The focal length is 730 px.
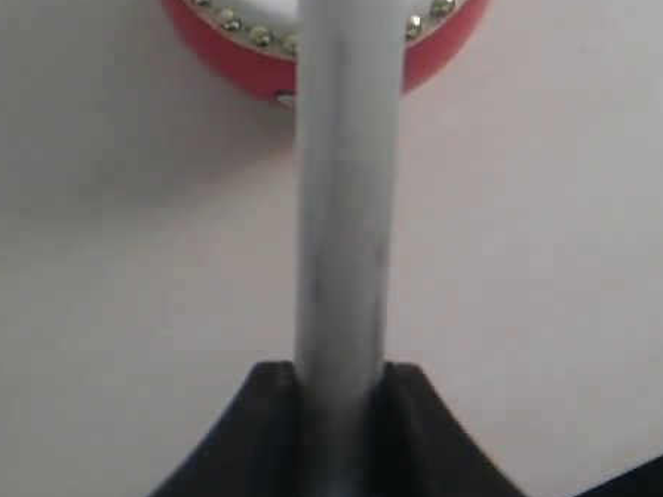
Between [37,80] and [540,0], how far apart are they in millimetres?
232

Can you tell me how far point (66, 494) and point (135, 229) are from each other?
123 millimetres

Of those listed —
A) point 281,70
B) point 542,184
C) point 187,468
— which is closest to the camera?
point 187,468

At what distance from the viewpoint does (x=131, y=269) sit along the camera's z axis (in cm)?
33.3

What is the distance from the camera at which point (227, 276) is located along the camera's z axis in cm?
33.3

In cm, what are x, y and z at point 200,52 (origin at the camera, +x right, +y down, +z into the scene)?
(-4.9, -7.3, 27.1)

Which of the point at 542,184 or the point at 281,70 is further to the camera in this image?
the point at 542,184

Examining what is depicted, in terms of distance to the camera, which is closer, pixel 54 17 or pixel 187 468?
pixel 187 468

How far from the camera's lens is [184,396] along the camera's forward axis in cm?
33.4

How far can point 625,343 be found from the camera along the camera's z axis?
0.331 m

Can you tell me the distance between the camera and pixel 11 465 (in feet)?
1.100

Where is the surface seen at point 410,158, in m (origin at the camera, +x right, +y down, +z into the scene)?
(0.036, -0.041, 0.331)

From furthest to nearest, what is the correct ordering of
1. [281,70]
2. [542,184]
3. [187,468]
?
[542,184] > [281,70] > [187,468]

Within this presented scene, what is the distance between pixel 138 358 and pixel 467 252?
0.514ft

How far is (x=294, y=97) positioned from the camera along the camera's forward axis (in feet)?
0.866

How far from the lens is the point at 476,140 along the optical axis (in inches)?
13.02

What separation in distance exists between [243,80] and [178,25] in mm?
30

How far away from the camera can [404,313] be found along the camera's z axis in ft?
1.087

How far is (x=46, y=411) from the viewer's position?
1.099 feet

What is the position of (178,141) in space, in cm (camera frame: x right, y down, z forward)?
(-7.0, -4.9, 33.2)

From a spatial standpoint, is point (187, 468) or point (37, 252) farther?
point (37, 252)

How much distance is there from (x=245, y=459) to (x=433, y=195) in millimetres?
256

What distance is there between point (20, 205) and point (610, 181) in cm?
26.8
